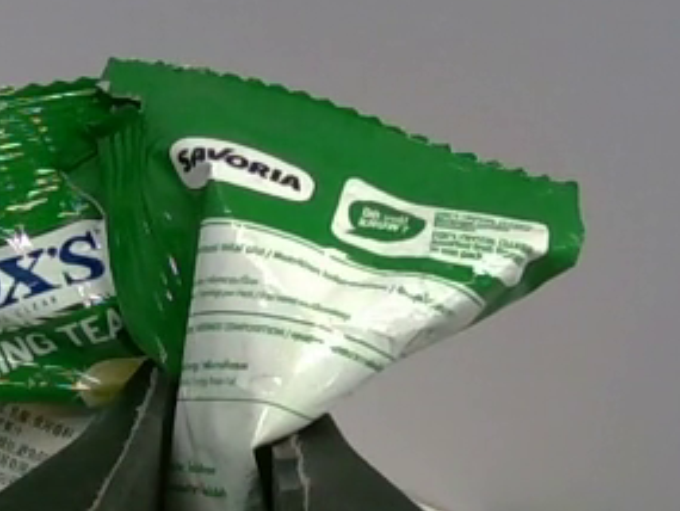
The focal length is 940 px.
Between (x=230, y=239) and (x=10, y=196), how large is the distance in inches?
1.49

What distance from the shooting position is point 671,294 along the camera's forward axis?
1.719ft

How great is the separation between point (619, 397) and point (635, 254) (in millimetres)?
119

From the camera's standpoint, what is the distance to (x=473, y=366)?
581mm

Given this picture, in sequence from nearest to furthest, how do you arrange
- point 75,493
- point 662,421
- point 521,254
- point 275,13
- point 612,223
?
1. point 75,493
2. point 521,254
3. point 275,13
4. point 612,223
5. point 662,421

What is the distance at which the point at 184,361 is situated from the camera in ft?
0.38

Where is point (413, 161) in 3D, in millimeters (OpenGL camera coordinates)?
(10, 13, -130)

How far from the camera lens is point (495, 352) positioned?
571mm

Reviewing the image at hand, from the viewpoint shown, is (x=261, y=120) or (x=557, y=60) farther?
(x=557, y=60)

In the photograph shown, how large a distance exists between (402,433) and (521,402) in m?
0.09

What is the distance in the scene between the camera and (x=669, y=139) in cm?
45.9

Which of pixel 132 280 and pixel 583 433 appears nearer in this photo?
pixel 132 280

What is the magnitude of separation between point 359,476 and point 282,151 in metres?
0.05

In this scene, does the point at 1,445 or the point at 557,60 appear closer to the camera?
the point at 1,445

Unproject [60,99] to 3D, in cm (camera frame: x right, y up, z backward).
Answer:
(-4.2, 2.4, -13.8)

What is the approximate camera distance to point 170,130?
0.423ft

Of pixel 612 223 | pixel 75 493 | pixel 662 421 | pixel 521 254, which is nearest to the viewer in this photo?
pixel 75 493

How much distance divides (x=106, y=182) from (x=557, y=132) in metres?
0.36

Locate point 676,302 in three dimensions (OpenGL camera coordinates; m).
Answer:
(0.184, -0.026, -0.528)

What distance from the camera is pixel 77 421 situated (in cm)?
13.8

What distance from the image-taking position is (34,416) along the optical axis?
0.462 feet

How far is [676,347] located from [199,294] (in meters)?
0.48

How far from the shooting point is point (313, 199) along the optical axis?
0.404 ft
